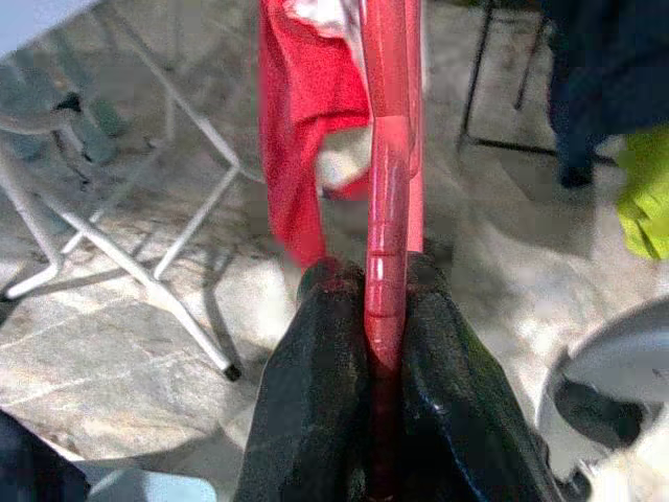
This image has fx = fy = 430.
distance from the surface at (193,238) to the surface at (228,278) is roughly 15.0 cm
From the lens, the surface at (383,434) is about 6.5 cm away.
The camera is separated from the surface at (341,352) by 6.2 cm.
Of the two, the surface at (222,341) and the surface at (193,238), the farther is the surface at (193,238).
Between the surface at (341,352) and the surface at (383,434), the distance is 1.5 cm.
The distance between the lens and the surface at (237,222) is 103.2 cm.
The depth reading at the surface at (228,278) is 94.4 cm.
